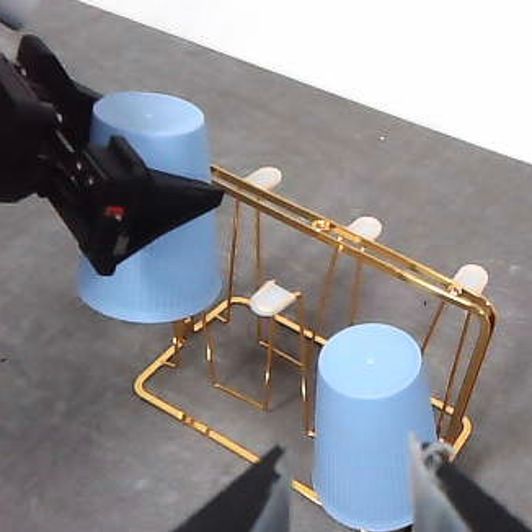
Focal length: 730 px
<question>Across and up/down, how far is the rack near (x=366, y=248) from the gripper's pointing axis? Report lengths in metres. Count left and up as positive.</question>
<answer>-0.002, -0.042</answer>
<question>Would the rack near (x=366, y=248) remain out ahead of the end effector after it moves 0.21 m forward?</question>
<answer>Yes.</answer>
